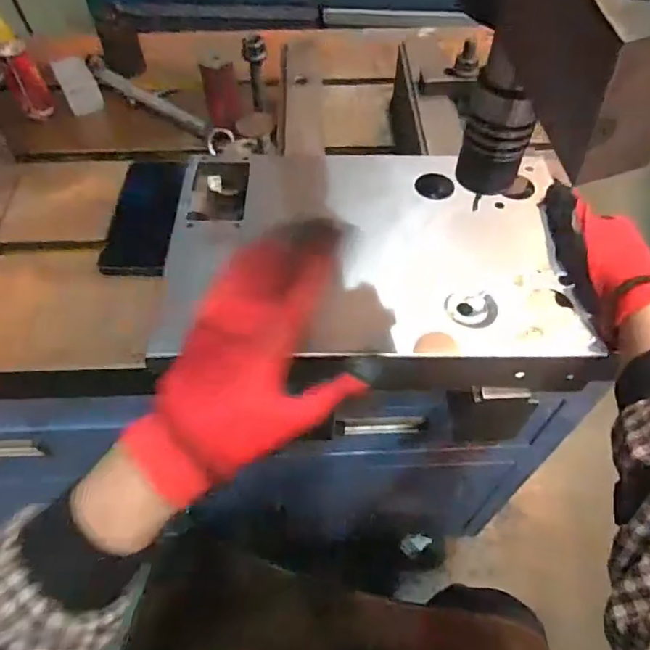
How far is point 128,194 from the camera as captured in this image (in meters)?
0.589

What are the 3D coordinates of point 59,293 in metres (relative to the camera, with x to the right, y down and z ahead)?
(-0.266, -0.032, 0.537)

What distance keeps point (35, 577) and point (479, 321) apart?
296mm

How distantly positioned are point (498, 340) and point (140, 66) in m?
0.663

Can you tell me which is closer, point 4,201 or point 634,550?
point 634,550

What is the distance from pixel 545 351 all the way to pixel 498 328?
0.110 ft

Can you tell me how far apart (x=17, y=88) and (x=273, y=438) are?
2.061 feet

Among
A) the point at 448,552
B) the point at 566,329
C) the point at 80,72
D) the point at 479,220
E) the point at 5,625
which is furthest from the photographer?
the point at 448,552

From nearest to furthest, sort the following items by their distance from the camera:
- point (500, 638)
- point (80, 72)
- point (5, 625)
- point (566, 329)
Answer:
point (5, 625) < point (566, 329) < point (500, 638) < point (80, 72)

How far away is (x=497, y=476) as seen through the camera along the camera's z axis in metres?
0.966

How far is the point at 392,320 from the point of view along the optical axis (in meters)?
0.362

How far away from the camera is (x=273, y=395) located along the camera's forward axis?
27.5 centimetres

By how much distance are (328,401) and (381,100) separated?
22.06 inches

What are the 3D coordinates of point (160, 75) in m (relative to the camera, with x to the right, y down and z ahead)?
(-0.240, -0.365, 0.783)

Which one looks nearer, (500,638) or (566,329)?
(566,329)

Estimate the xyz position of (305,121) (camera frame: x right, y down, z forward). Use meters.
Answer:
(-0.021, -0.217, 0.572)

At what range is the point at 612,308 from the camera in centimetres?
33.9

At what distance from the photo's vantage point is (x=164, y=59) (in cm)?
77.4

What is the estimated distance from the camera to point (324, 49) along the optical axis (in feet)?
2.659

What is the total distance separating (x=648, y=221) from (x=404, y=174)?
1811mm

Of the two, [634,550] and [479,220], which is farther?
[479,220]

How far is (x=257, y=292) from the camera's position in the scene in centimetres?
28.9

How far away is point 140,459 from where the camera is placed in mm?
274
